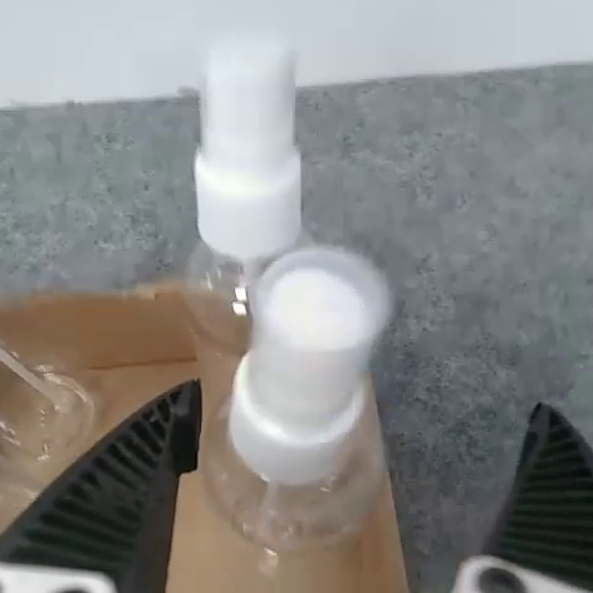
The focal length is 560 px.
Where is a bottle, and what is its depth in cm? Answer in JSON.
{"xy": [248, 158], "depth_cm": 11.7}
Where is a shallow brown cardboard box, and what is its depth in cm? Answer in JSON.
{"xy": [125, 344], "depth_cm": 22.3}
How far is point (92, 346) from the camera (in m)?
0.220
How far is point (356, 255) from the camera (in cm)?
26.4
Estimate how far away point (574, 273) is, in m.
0.253
